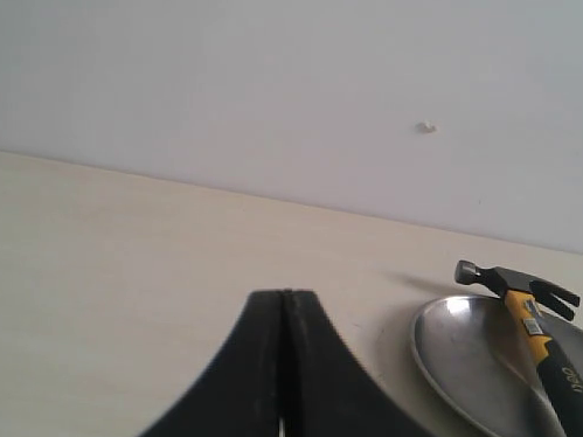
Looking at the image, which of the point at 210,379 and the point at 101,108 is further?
the point at 101,108

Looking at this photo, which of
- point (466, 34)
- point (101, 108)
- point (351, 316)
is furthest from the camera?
point (101, 108)

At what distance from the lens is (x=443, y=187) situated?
693mm

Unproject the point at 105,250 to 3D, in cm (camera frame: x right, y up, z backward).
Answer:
(-17.4, -3.0, -54.1)

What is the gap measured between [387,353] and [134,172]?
0.390 m

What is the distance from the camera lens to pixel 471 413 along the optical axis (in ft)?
1.397

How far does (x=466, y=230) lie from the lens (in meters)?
0.719

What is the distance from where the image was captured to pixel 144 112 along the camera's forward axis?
665 millimetres

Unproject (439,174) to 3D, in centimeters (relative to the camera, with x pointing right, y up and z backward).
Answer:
(17.6, 5.2, -68.4)

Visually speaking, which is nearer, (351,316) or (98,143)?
(351,316)

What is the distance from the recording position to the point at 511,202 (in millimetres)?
696

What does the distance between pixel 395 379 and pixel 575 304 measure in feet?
0.701

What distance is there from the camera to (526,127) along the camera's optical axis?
0.649m

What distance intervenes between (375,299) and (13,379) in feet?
1.014

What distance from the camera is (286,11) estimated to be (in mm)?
598

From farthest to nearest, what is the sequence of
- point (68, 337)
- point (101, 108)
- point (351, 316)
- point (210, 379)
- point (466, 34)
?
point (101, 108)
point (466, 34)
point (351, 316)
point (68, 337)
point (210, 379)

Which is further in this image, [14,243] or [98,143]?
[98,143]

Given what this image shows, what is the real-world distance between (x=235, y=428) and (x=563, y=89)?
0.651 metres

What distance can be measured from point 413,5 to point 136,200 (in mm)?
366

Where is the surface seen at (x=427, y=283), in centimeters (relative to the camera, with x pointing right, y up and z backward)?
(13.7, -6.5, -59.3)

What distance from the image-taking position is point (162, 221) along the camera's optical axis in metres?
0.612

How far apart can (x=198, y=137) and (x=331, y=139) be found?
0.158 metres

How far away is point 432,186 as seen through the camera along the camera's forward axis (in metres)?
0.693
